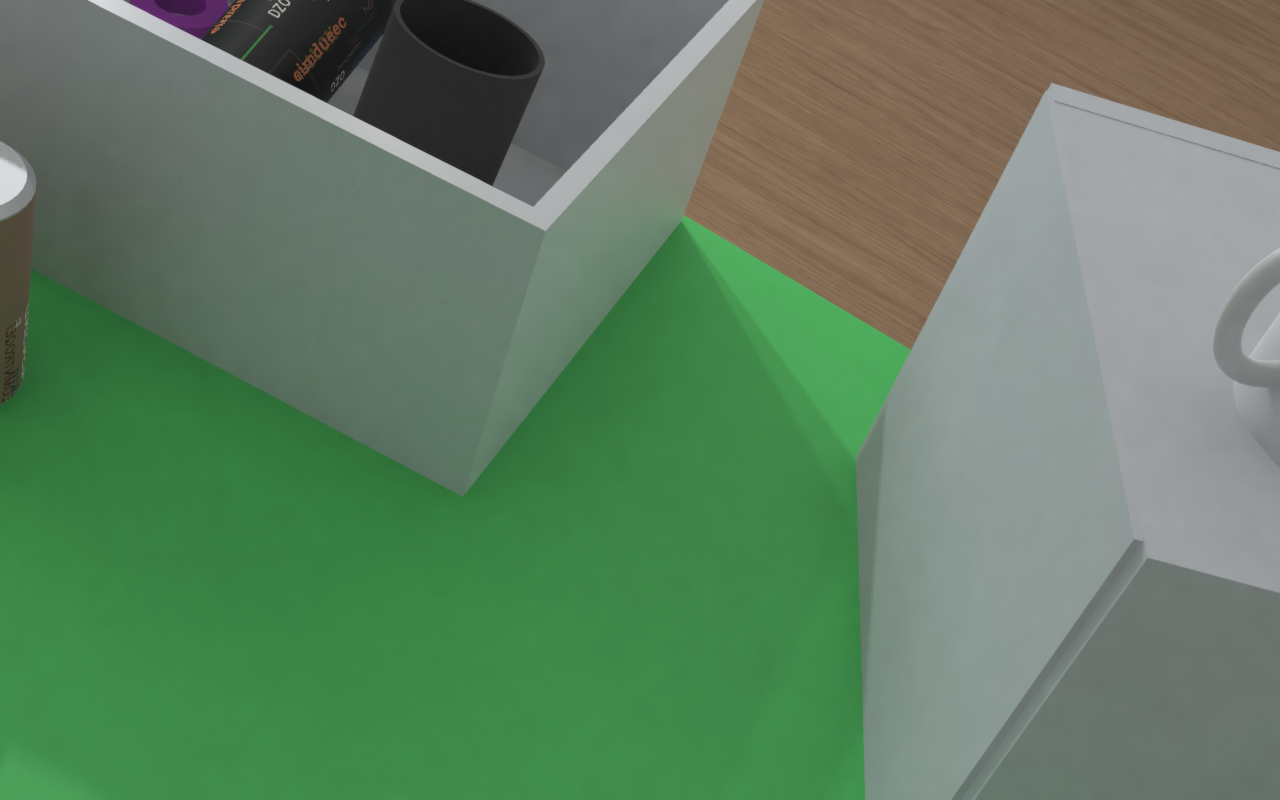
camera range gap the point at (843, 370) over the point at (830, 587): 5in
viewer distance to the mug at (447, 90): 33in
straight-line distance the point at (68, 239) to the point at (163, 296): 2in
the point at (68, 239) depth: 34in
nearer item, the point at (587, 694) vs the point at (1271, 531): the point at (1271, 531)
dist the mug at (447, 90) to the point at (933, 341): 11in
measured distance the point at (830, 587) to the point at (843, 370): 7in
